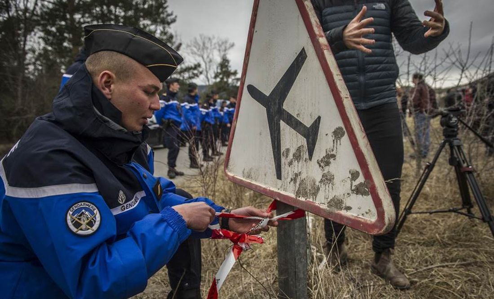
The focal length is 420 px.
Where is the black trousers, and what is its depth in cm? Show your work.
Pixel: (386, 160)
Opposite edges: (374, 251), (392, 103)
Apparent span = sqrt((392 - 374)^2 + (251 - 103)^2) = 149 px
True span: about 73.4 cm
Distance from the camera = focal length * true span / apparent span = 420 * 73.4 / 149 = 206.9 cm
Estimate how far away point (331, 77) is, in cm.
119.9
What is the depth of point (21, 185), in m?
1.262
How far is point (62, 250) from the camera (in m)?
1.216
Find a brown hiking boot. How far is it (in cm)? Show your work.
Pixel: (389, 270)
Opposite edges: (375, 253), (405, 288)
Apparent span = sqrt((405 - 375)^2 + (288 - 253)^2) = 46 px
True span: about 22.8 cm
Distance from the camera = focal length * true span / apparent span = 420 * 22.8 / 46 = 208.2 cm
